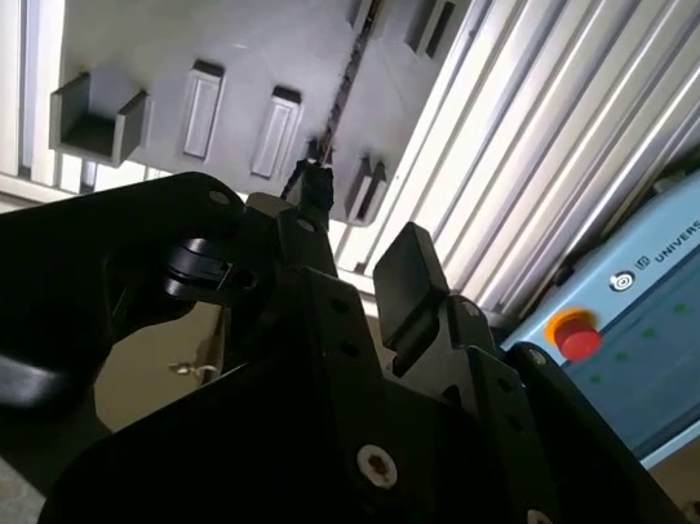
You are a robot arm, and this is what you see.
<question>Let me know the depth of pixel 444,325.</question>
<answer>approximately 11.4 centimeters</answer>
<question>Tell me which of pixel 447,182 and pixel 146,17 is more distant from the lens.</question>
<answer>pixel 447,182</answer>
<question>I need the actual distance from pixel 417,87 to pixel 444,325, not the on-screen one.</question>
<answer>approximately 22.2 centimeters</answer>
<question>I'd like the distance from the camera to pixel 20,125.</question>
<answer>approximately 31.0 centimeters</answer>
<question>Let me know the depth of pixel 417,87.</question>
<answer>approximately 30.0 centimeters</answer>
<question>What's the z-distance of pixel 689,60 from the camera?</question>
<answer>approximately 30.3 centimeters</answer>
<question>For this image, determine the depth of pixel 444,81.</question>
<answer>approximately 30.6 centimeters</answer>
